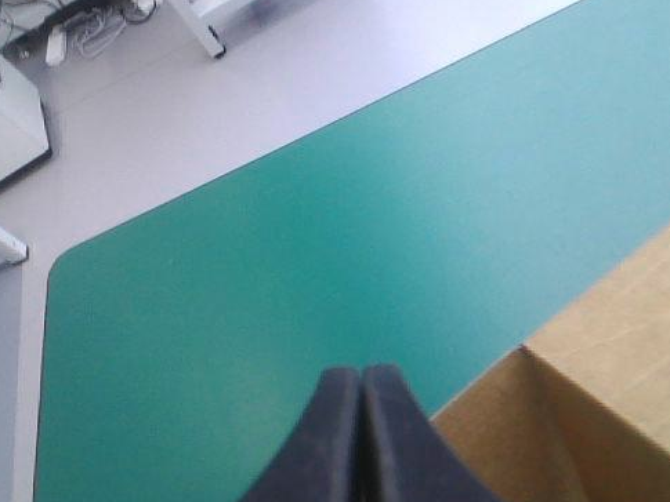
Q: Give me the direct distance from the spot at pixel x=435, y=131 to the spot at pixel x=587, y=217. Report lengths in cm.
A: 17.5
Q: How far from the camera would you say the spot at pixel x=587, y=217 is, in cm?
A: 53.1
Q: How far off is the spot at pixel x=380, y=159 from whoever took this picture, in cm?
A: 65.6
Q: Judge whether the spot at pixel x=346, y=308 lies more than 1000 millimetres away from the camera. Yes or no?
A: No.
